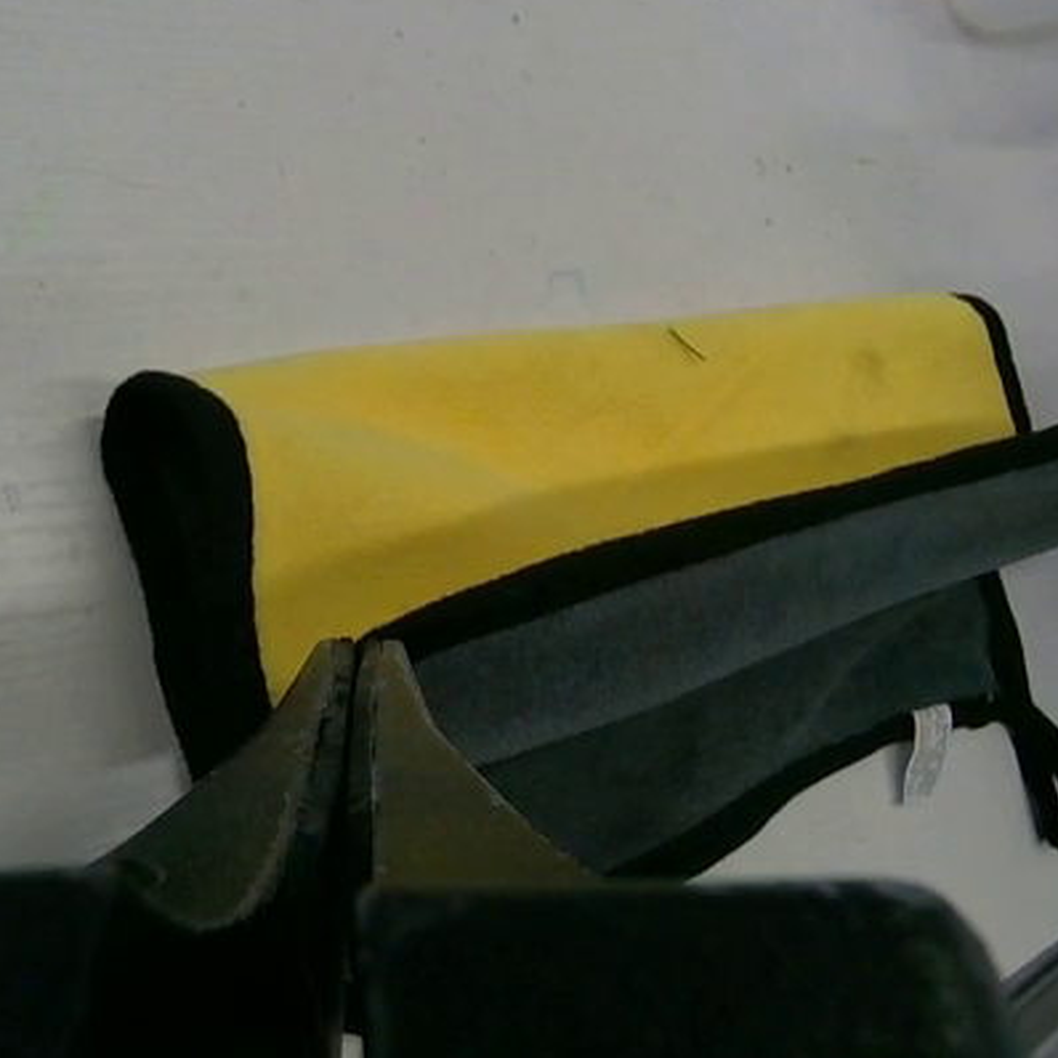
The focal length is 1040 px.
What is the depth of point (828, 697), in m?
0.289
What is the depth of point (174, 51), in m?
0.235
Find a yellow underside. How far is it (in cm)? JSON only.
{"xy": [418, 471], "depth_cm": 22.7}
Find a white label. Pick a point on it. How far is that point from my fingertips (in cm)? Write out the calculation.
Where the fingertips would meet: at (364, 653), depth ≈ 14.8 cm
White label: at (931, 724), depth ≈ 31.6 cm
Forward = object depth - fingertip depth = 31.6 - 14.8 = 16.8 cm
Right of the fingertips ≈ 16.5 cm
Down from the fingertips ≈ 5.0 cm
Distance = √(forward² + right² + down²) = √(16.8² + 16.5² + 5.0²) = 24.1 cm
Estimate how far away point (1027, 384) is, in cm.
40.4
